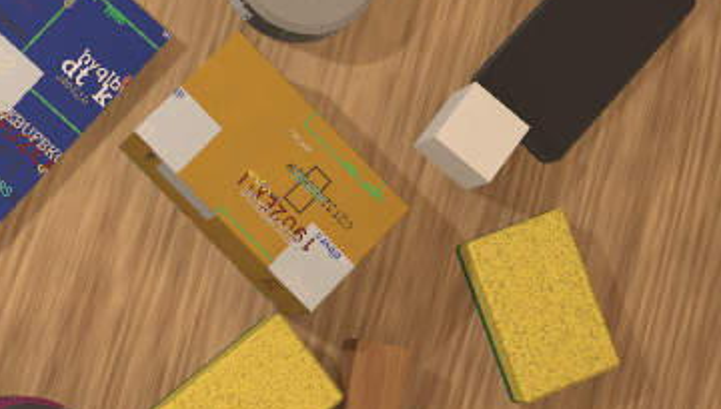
the block located at (x=369, y=393) distance to camera (millimeters) = 904
depth at the spot at pixel (x=573, y=277) (millimeters) = 945
estimated depth of the spot at pixel (x=179, y=99) (millimeters) = 859
camera depth of the spot at pixel (x=255, y=279) (millimeters) = 907
camera range to the spot at pixel (x=355, y=197) (millimeters) = 879
real distance the block located at (x=369, y=393) to the spot at pixel (x=525, y=101) (millimeters) = 191
depth reading for the spot at pixel (x=595, y=69) (millimeters) = 980
the spot at pixel (x=525, y=101) distance from lens (millimeters) = 966
